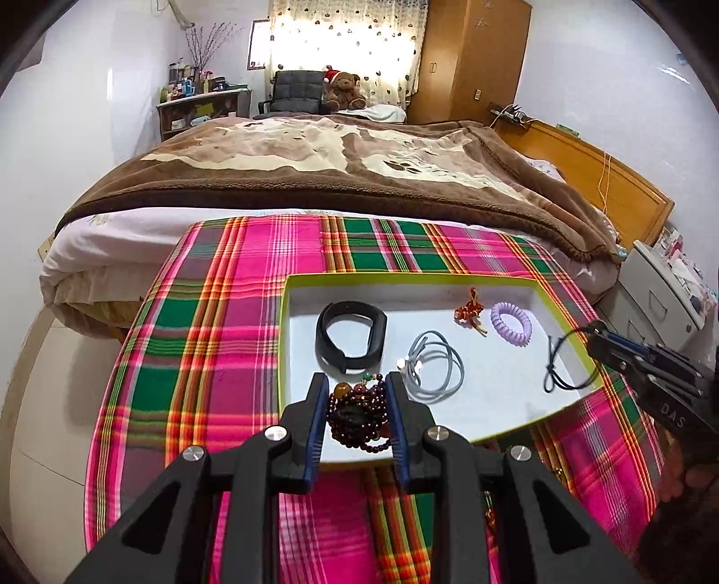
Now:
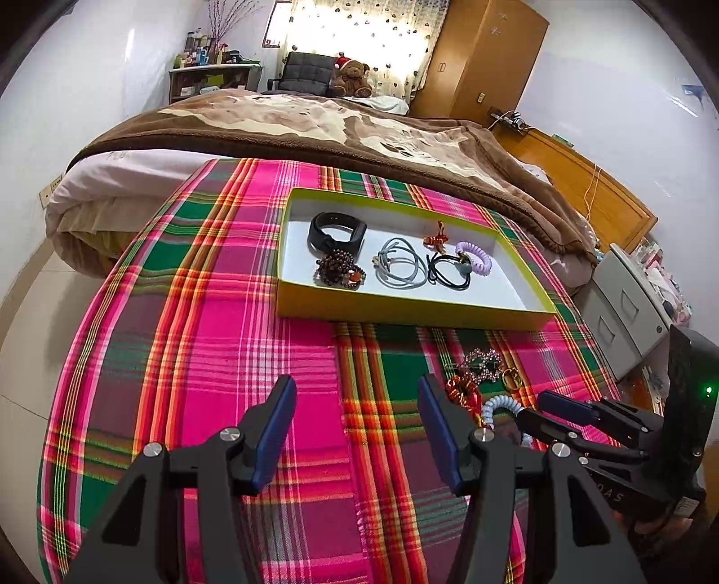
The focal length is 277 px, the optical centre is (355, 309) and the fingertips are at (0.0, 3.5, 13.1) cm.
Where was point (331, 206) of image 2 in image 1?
[341, 293]
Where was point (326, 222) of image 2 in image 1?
[336, 312]
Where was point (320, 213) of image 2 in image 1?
[327, 305]
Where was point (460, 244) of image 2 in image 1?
[496, 307]
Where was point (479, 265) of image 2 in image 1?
[520, 335]
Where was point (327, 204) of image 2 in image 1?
[336, 290]
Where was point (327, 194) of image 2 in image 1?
[335, 275]
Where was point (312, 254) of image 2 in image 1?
[322, 368]
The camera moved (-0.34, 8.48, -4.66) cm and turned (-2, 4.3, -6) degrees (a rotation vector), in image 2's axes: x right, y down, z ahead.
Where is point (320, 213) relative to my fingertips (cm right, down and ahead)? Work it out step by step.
Match in image 1: (327, 305)
Lens distortion: small
Corrected for the turn = (327, 305) rotated by (2, -4.3, 6) degrees = (307, 291)
Parallax in y = 291 - 213 = 78 px
Pixels from centre = 291 - 309 = -18 px
Depth = (focal length * move down - pixels from centre * move ahead) / parallax = (277 * 8.48 - (-18) * (-4.66)) / 78 = (2348.96 - 83.88) / 78 = 2265.08 / 78 = 29.0 cm
Right of the camera ≈ -3.9 cm
Down from the camera ≈ -10.6 cm
Offset = (right, down, depth) - fingertips = (-3.9, -10.6, 29.0) - (0.0, 3.5, 13.1) = (-3.9, -14.1, 15.9) cm
If I closed now, would that point be between the fingertips? no
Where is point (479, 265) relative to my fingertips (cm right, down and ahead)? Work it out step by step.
Match in image 1: (520, 335)
Lens distortion: too large to triangulate
Depth ≈ 29.9 cm
Right of the camera ≈ 14.6 cm
Down from the camera ≈ -5.1 cm
Offset = (right, down, depth) - fingertips = (14.6, -5.1, 29.9) - (0.0, 3.5, 13.1) = (14.6, -8.6, 16.8) cm
If I closed now, would that point be between the fingertips? no
